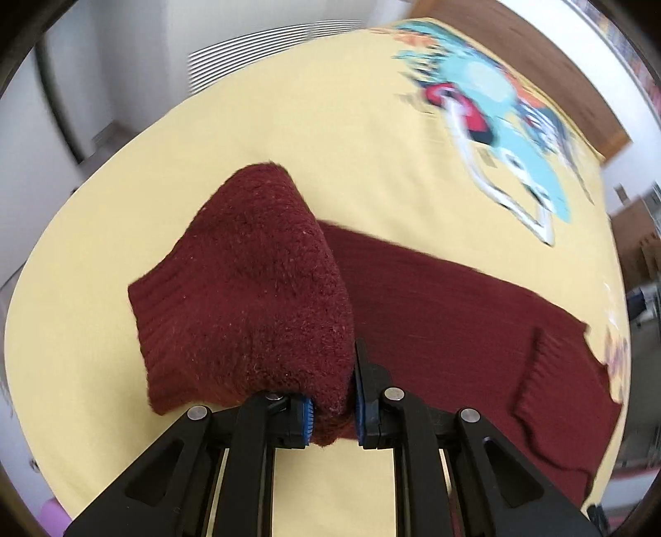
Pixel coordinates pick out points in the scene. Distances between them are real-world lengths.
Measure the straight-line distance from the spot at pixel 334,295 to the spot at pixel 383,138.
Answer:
about 24.4 centimetres
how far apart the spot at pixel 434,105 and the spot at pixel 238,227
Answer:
about 41.7 centimetres
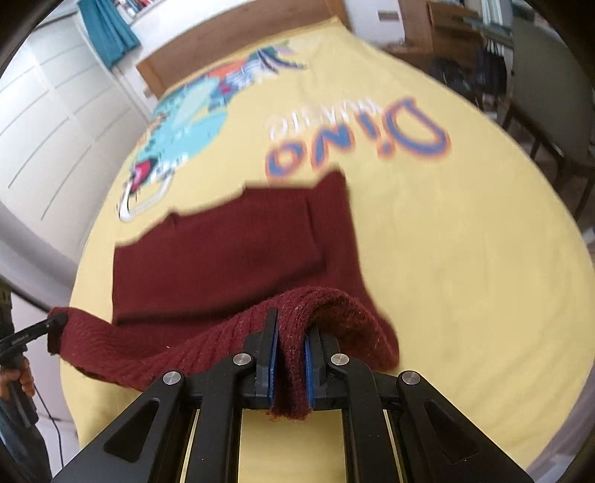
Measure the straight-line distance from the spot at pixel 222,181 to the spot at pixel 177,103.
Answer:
about 106.8 centimetres
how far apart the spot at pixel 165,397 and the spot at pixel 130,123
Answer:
about 205.4 centimetres
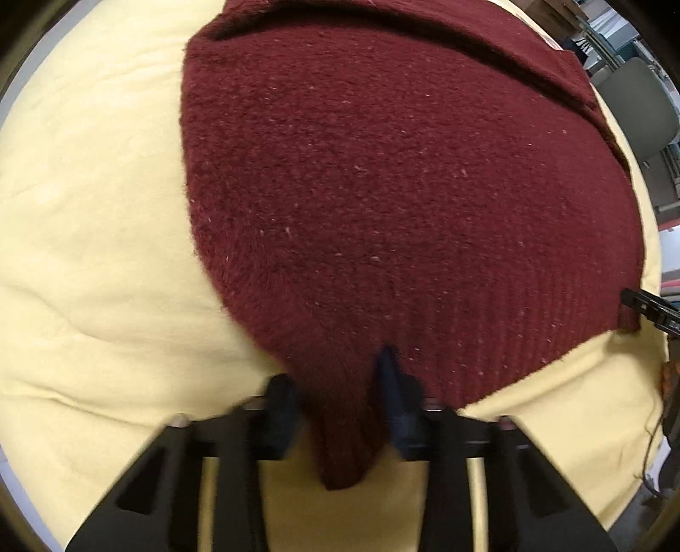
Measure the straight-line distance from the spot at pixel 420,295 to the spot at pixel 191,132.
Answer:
about 12.3 centimetres
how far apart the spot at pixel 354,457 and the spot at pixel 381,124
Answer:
about 15.1 centimetres
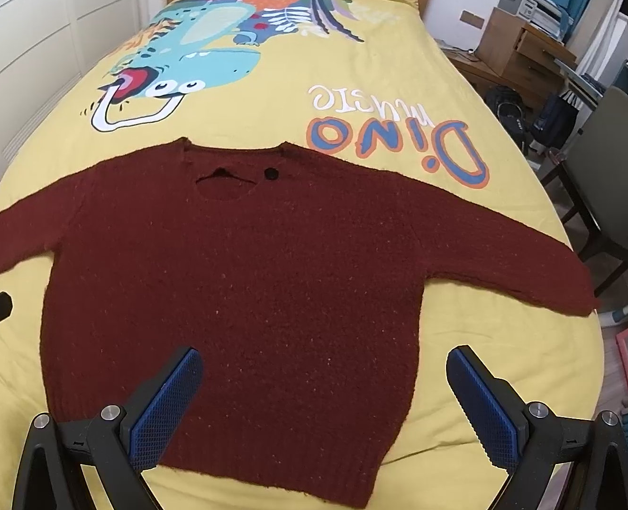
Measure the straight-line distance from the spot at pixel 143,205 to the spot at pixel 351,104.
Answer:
about 42.9 centimetres
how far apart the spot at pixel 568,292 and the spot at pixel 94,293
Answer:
about 70.7 centimetres
